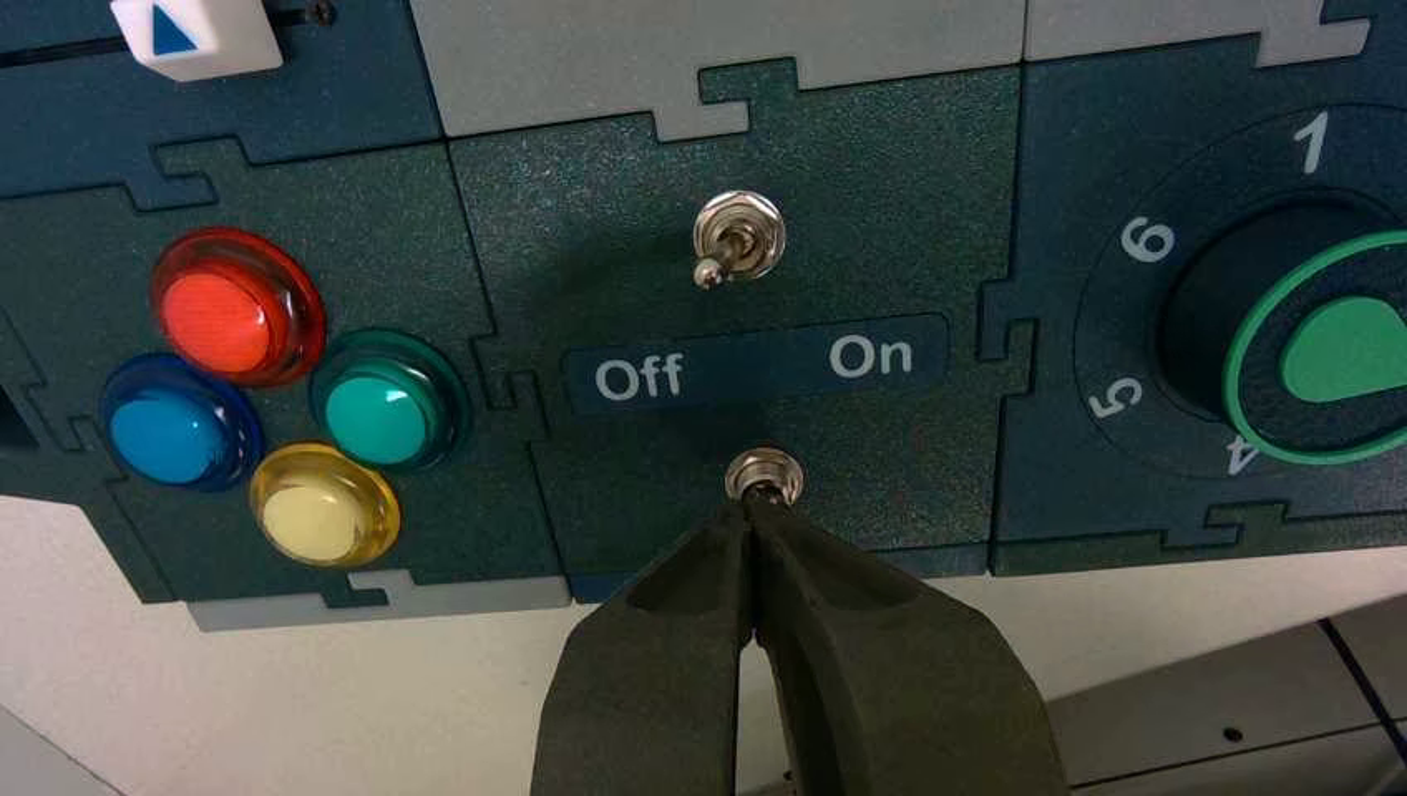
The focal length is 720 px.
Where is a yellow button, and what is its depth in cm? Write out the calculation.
Pixel: (324, 504)
Endpoints: (256, 469), (389, 548)
Size in pixels = √((389 − 256)² + (548 − 469)²) = 155 px
Physical size ≈ 3.3 cm
Depth = focal length × physical size ÷ size in pixels = 720 × 3.3 ÷ 155 = 15.3 cm
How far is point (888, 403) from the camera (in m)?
0.15
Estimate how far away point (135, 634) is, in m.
0.31
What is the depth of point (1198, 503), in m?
0.15
